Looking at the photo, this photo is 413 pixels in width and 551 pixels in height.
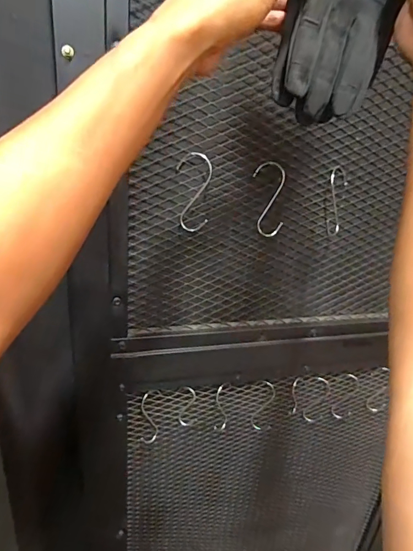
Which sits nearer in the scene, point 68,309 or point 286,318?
point 68,309

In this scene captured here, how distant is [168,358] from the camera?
0.688 m

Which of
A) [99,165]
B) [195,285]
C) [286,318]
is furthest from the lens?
[286,318]

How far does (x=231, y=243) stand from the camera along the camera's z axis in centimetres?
65.1

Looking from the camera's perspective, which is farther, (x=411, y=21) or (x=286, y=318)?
(x=286, y=318)

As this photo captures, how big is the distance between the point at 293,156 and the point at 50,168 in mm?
481

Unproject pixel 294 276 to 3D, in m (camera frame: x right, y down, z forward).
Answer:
(0.165, 0.002, 0.711)

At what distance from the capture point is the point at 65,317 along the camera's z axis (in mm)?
619

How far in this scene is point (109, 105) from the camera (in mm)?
235

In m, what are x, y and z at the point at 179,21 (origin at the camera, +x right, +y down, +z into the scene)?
(-0.018, -0.163, 0.248)

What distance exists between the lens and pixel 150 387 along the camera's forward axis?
0.706 metres

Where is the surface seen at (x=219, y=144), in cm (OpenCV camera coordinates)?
(2.0, -19.8, 57.9)

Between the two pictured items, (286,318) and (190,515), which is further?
(190,515)

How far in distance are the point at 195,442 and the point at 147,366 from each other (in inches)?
9.96

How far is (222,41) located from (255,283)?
46.6 cm

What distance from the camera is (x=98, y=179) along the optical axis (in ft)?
0.807

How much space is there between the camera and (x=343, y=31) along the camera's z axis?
32.3 cm

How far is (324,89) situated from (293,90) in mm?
34

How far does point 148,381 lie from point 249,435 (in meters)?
0.309

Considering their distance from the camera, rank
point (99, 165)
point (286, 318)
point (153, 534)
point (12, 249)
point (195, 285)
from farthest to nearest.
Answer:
point (153, 534) > point (286, 318) > point (195, 285) > point (99, 165) > point (12, 249)

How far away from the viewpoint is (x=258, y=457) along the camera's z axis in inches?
34.97

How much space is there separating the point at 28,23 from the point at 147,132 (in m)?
0.360

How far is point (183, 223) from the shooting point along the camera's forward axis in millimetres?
601
